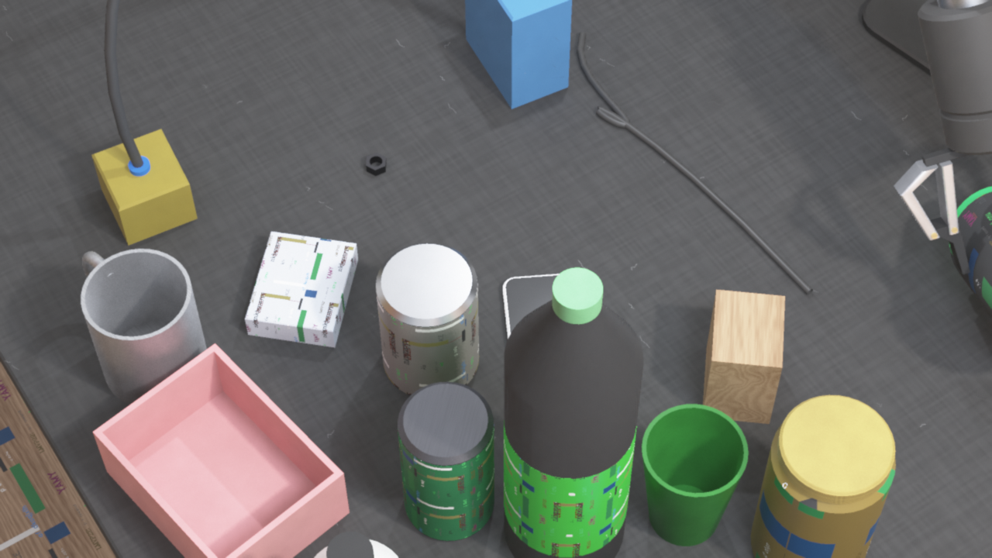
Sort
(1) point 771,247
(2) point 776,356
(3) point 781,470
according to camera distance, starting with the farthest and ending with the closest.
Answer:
(1) point 771,247 > (2) point 776,356 > (3) point 781,470

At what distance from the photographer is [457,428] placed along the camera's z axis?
129.0 centimetres

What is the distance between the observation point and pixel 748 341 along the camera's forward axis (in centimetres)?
137.7

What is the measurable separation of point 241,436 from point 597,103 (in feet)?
1.40

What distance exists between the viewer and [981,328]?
4.854 ft

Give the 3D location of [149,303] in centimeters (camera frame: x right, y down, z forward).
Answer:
(-26.8, 1.9, 146.0)

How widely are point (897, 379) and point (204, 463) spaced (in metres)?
0.53

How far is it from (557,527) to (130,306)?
0.39 metres

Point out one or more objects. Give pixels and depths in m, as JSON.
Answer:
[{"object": "mug", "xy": [138, 309], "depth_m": 1.463}, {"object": "bin", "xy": [222, 466], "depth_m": 1.409}]

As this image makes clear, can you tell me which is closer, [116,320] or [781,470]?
[781,470]

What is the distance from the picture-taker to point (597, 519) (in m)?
1.29

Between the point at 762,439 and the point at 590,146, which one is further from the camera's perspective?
the point at 590,146

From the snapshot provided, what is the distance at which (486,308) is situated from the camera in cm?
149.2

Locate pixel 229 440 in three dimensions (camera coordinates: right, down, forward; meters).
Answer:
(-0.201, 0.121, 1.422)

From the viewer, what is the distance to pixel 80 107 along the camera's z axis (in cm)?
160.9

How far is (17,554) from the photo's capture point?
218.6 centimetres

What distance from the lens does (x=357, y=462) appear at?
141.4 cm

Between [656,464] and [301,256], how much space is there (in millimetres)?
335
